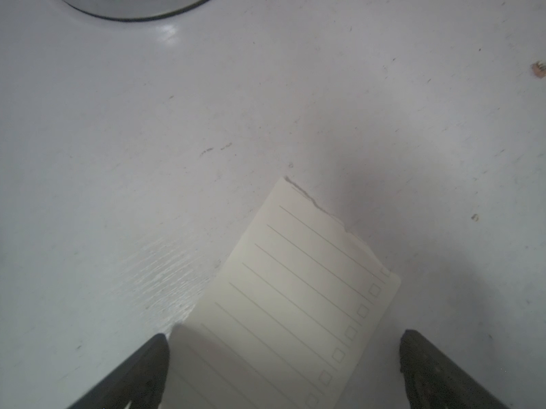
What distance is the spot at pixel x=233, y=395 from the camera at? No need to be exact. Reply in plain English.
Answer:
The z-distance from the camera to the spot at pixel x=233, y=395 is 9 centimeters.
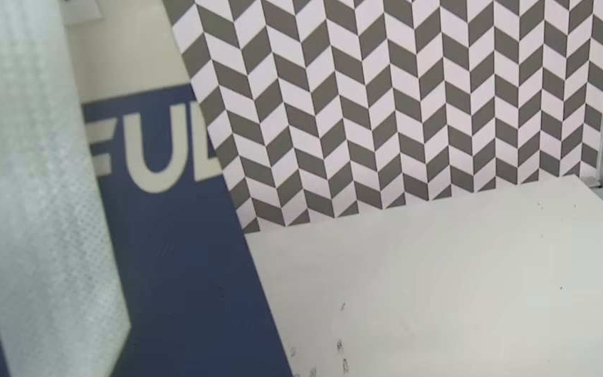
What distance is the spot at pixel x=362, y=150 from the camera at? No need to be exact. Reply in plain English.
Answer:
The z-distance from the camera to the spot at pixel x=362, y=150 is 46 centimeters.
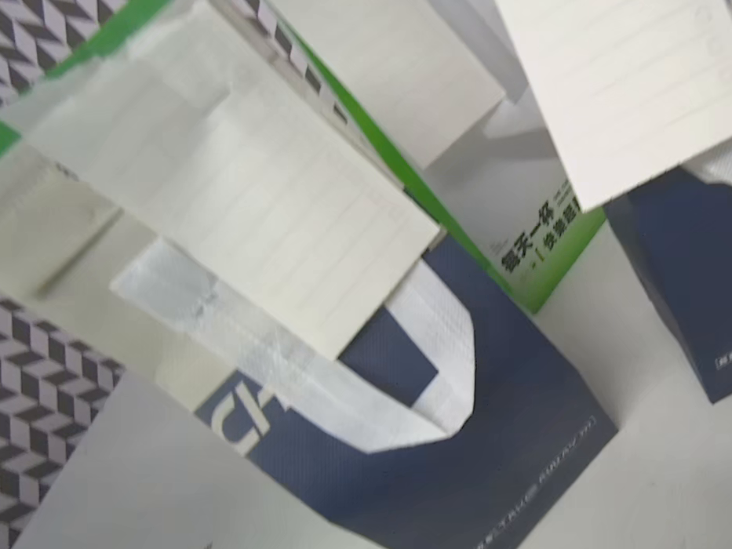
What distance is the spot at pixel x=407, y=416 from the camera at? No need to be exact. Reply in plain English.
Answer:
The z-distance from the camera to the spot at pixel x=407, y=416 is 22 centimeters.
